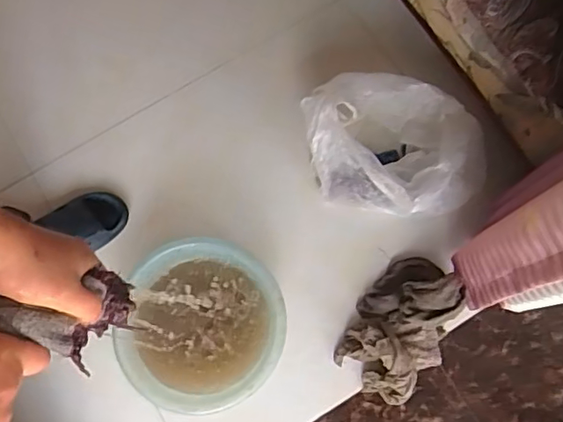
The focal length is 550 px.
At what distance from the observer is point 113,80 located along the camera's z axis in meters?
1.638

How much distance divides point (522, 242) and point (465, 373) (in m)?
0.392

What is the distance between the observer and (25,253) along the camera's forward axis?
40.1 centimetres

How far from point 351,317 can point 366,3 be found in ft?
2.340

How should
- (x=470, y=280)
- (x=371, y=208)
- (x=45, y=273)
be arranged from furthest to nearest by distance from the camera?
(x=371, y=208)
(x=470, y=280)
(x=45, y=273)

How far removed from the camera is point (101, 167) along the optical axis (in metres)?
1.160

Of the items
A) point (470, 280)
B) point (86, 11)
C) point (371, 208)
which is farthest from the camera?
point (86, 11)

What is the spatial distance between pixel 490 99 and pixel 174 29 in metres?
0.970

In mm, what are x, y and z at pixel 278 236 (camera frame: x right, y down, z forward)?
(-6, 53, 1122)

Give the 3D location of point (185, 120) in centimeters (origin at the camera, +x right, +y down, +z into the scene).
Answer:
(-21.4, -20.1, 121.8)

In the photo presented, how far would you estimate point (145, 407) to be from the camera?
106.3cm

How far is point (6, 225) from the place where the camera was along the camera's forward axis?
392 millimetres

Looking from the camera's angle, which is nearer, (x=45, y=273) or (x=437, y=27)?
(x=45, y=273)

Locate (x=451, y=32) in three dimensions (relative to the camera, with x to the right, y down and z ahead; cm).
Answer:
(33.3, -35.0, 107.0)

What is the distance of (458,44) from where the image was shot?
1.070 metres

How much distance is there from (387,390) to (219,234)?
1.470ft

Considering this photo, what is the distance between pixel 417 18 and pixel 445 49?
10.4 centimetres

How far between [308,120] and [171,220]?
34.5cm

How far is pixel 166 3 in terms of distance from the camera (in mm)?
1614

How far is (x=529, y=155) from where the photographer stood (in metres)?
1.036

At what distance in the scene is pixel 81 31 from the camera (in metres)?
1.656

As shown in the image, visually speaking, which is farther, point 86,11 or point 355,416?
point 86,11
